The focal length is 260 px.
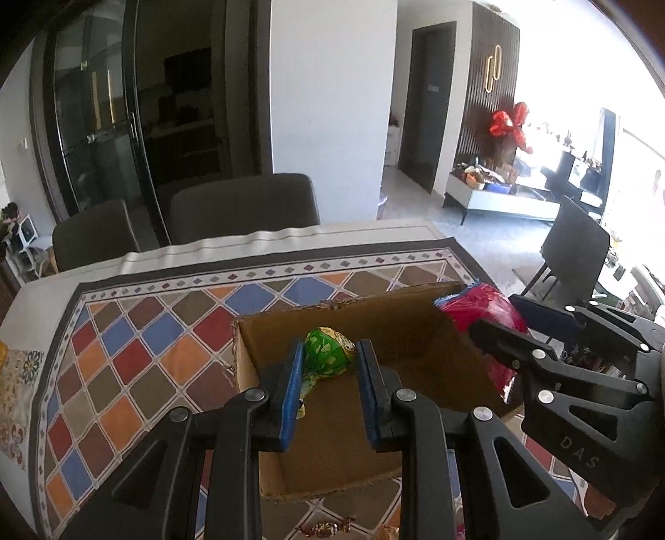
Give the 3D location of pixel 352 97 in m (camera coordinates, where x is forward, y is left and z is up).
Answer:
(1.001, -0.111, 0.896)

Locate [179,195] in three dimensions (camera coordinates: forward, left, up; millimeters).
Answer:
(519, 364, 213)

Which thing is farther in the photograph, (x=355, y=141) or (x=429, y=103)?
(x=429, y=103)

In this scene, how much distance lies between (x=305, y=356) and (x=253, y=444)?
5.6 cm

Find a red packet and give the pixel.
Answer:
(486,316)

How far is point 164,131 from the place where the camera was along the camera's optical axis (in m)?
2.282

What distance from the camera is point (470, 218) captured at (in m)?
2.298

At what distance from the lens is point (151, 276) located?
1.490 ft

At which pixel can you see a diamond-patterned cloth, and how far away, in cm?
(137, 332), 34.8 cm

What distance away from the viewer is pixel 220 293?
42.9cm

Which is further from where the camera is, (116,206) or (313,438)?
(116,206)

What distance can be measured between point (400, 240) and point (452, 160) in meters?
2.185

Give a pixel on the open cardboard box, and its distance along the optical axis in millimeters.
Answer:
(416, 332), 285 millimeters

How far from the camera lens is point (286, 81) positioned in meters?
0.884

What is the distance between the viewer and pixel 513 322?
0.127m

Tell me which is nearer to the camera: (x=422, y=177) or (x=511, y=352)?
(x=511, y=352)

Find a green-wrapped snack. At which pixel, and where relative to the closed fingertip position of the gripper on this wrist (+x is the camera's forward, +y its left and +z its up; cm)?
[331,353], offset (-1.6, -0.1, 0.2)

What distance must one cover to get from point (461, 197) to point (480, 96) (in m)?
1.068

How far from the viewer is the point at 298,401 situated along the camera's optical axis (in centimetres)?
9.0

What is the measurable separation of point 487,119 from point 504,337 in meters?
2.744

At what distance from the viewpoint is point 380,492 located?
0.689 feet
